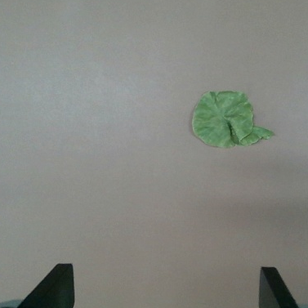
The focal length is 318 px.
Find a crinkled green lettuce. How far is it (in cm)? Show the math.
Position in the image: (227, 119)
Endpoints: (230, 90), (233, 146)
Span in the image = sqrt((233 - 230)^2 + (146 - 90)^2) = 56 px
Actual span ≈ 10.3 cm
Depth = focal length * actual span / span in the image = 318 * 10.3 / 56 = 58.5 cm
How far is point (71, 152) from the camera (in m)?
0.602
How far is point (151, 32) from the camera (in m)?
0.577
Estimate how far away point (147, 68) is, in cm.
58.5
